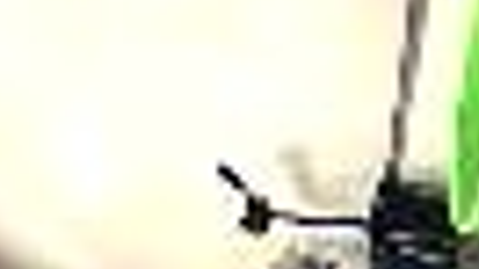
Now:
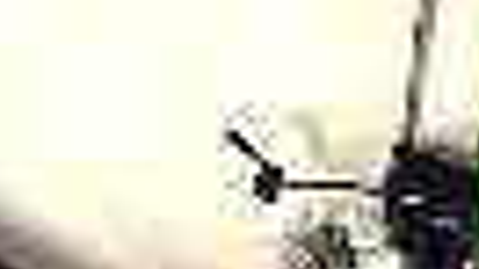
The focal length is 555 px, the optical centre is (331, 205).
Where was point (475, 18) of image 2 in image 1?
[456, 60]
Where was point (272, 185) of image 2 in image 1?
[260, 215]
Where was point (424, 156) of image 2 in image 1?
[409, 192]
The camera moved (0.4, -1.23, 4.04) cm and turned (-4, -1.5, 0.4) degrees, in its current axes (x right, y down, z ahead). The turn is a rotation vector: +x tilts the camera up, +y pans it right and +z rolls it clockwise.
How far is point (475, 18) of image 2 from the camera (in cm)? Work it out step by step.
Same point in image 1: (456, 60)
Lens distortion: too large to triangulate
Estimated depth ≈ 89.9 cm
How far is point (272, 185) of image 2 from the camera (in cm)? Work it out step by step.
Same point in image 1: (260, 215)
Lens distortion: small
Corrected for the turn = (260, 215) rotated by (4, 1.5, -0.4) degrees = (275, 177)
Disparity in y = 177 - 185 = -8 px, too small to triangulate
Estimated depth ≈ 140.8 cm
